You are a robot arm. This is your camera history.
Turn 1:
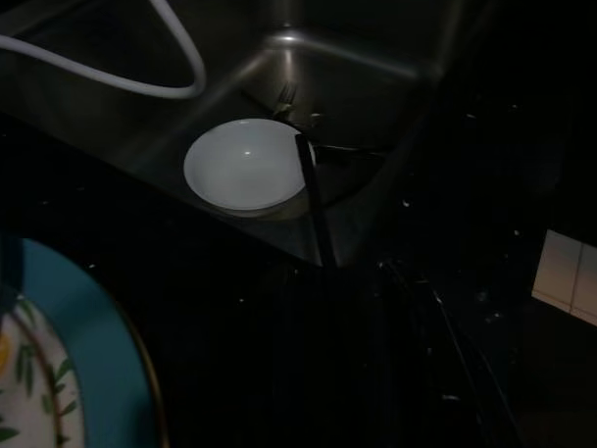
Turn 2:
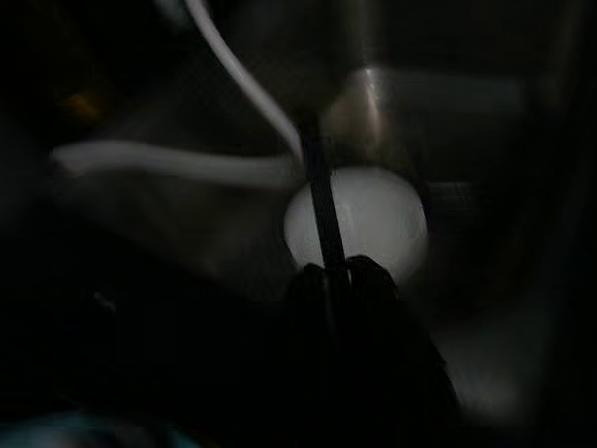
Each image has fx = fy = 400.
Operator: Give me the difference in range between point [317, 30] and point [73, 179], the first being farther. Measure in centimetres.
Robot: 15.8
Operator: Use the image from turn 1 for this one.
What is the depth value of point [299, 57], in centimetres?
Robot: 55.4
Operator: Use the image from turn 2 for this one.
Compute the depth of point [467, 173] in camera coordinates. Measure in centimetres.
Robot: 41.5
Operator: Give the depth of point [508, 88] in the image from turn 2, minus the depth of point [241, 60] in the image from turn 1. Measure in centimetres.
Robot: -9.0
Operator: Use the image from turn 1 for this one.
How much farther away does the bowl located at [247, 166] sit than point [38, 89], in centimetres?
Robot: 8.6
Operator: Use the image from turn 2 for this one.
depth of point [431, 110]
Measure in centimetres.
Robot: 47.2
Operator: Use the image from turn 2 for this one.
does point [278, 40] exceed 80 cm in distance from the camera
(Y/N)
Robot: N
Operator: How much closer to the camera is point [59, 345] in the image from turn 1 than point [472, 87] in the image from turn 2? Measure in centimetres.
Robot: 31.6
